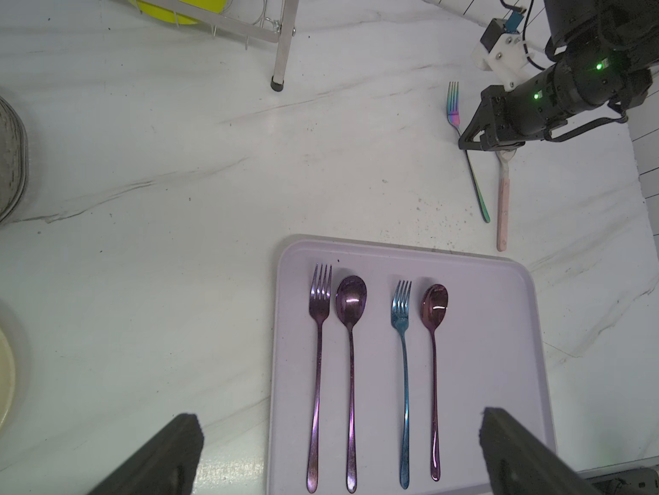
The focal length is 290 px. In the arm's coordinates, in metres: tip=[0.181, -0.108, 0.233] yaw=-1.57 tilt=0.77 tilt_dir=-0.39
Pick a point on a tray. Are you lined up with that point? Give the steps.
Tray: pixel (488, 336)
Where the gripper would land, going straight down: (248, 358)
Offset right in the image ≈ 0.322 m
Offset up in the image ≈ 0.019 m
Image right, in the arm's axes = (cos(yaw), sin(yaw)) = (cos(-1.57), sin(-1.57)) = (0.001, -1.000)
Image up, in the arm's axes = (-sin(yaw), cos(yaw)) = (1.000, 0.001)
Move = offset right · image right + offset up · image up = 0.322 · (0.001, -1.000) + 0.019 · (1.000, 0.001) = (0.019, -0.322) m
Target = tip + move = (0.181, -0.108) + (0.019, -0.322) = (0.200, -0.430) m
Distance to move = √(0.019² + (-0.322)²) = 0.323 m
Lined up (within 0.02 m)? 0.323 ≥ 0.02, so no
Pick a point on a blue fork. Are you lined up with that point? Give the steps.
Blue fork: pixel (405, 285)
Where the gripper would land, going straight down: (248, 358)
Offset right in the image ≈ 0.189 m
Offset up in the image ≈ 0.078 m
Image right, in the arm's axes = (cos(yaw), sin(yaw)) = (cos(-1.57), sin(-1.57)) = (0.001, -1.000)
Image up, in the arm's axes = (-sin(yaw), cos(yaw)) = (1.000, 0.001)
Move = offset right · image right + offset up · image up = 0.189 · (0.001, -1.000) + 0.078 · (1.000, 0.001) = (0.078, -0.189) m
Target = tip + move = (0.181, -0.108) + (0.078, -0.189) = (0.259, -0.297) m
Distance to move = √(0.078² + (-0.189)²) = 0.204 m
Lined up (within 0.02 m)? 0.204 ≥ 0.02, so no
